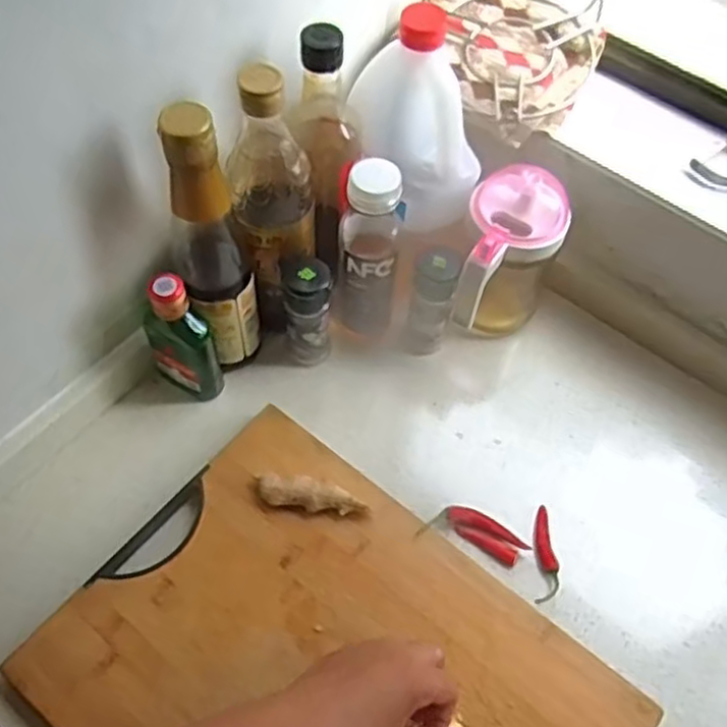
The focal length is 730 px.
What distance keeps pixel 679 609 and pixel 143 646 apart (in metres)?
0.41

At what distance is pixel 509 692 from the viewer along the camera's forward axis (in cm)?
51.0

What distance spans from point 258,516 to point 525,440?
240 mm

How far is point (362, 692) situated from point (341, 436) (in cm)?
25.7

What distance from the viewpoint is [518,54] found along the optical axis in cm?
65.3

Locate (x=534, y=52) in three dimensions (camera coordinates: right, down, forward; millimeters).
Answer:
(151, -275, 654)

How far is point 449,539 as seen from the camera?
1.877ft

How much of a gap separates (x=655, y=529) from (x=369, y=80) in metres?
0.43

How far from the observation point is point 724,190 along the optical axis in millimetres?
607

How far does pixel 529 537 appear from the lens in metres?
0.59

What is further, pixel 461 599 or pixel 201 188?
pixel 461 599

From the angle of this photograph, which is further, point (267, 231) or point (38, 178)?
point (267, 231)

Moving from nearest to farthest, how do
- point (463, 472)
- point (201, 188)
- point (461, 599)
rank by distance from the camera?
point (201, 188)
point (461, 599)
point (463, 472)

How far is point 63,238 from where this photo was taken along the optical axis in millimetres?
549

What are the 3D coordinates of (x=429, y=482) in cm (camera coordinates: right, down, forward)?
(5.5, 9.9, 61.0)

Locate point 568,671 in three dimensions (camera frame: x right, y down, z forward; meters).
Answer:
(0.146, 0.219, 0.520)

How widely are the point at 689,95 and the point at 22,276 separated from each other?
574mm

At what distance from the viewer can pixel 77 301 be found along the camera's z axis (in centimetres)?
56.6

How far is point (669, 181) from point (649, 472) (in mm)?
246

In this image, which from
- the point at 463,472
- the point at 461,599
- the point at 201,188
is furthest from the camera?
the point at 463,472

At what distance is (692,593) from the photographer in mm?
577

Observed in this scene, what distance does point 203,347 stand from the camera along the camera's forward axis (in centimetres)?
59.0
